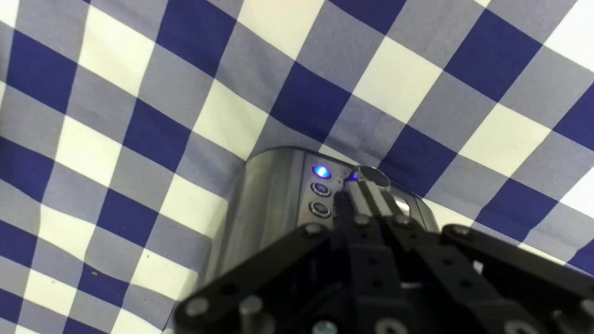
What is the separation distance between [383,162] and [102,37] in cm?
20.5

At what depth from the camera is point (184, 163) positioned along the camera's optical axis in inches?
9.99

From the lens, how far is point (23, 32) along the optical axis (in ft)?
0.727

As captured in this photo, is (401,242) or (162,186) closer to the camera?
(401,242)

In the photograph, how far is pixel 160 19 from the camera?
213 millimetres

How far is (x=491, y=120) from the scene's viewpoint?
0.742 ft

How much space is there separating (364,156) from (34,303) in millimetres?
339

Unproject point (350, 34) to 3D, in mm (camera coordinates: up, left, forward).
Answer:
(83, -32, 210)

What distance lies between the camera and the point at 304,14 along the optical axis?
20.7 cm

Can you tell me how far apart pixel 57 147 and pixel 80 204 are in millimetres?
49

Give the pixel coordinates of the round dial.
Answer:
(375, 176)

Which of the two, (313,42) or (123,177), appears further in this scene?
(123,177)

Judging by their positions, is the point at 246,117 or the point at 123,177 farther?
the point at 123,177

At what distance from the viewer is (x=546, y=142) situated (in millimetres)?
230

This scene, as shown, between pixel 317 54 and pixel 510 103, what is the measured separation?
0.423 feet

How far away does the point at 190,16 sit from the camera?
212 mm

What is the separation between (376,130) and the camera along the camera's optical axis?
0.234m

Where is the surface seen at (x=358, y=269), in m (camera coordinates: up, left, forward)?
(-0.028, -0.017, 0.093)
